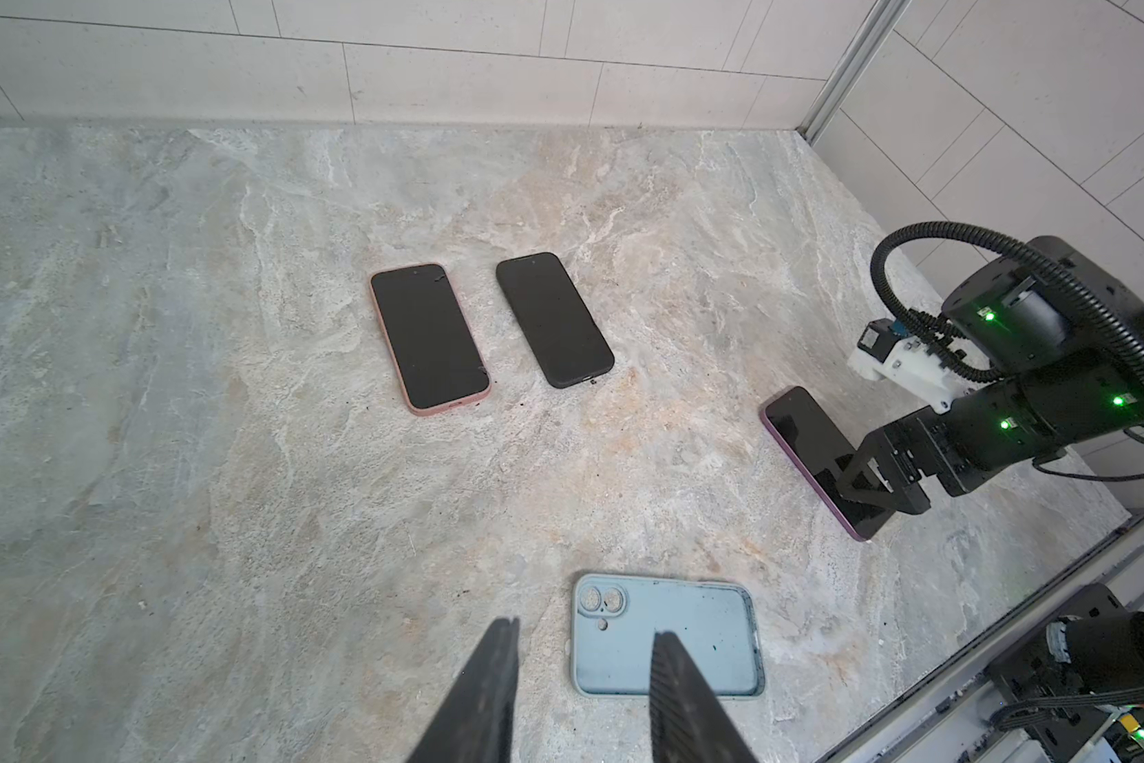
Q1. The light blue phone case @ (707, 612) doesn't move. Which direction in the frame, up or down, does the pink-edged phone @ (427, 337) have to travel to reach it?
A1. down

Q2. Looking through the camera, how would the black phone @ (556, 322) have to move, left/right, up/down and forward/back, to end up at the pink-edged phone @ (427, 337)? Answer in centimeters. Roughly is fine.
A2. left by 11 centimetres, down by 2 centimetres and back by 5 centimetres

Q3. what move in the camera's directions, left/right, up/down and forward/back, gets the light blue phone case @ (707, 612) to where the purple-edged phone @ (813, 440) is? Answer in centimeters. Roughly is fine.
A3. right by 14 centimetres, up by 11 centimetres and forward by 11 centimetres

